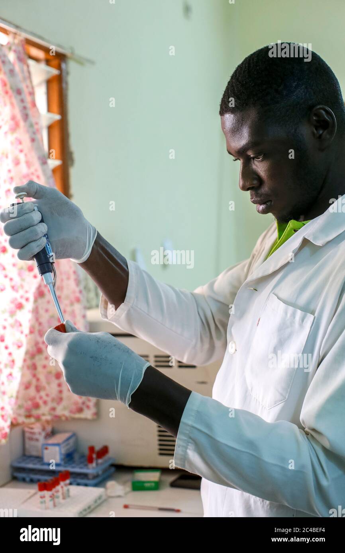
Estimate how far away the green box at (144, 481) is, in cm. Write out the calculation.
Edges: (131, 481), (160, 481)
True span ≈ 8.5 cm
Span in pixels = 160 - 131 = 29 px
Focal length ≈ 490 px
Distance = focal length * true span / span in pixels = 490 * 8.5 / 29 = 143.6 cm
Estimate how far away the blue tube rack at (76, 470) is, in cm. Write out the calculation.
Edges: (11, 470), (114, 471)
True span ≈ 31.5 cm
Span in pixels = sqrt((114 - 11)^2 + (471 - 470)^2) = 103 px
Distance = focal length * true span / span in pixels = 490 * 31.5 / 103 = 149.9 cm
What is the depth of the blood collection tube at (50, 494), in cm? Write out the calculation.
Edges: (49, 481), (51, 508)
True span ≈ 7.2 cm
Span in pixels = sqrt((51 - 49)^2 + (508 - 481)^2) = 27 px
Distance = focal length * true span / span in pixels = 490 * 7.2 / 27 = 130.7 cm
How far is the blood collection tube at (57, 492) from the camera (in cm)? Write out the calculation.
Edges: (56, 476), (58, 503)
True span ≈ 7.3 cm
Span in pixels = sqrt((58 - 56)^2 + (503 - 476)^2) = 27 px
Distance = focal length * true span / span in pixels = 490 * 7.3 / 27 = 132.5 cm
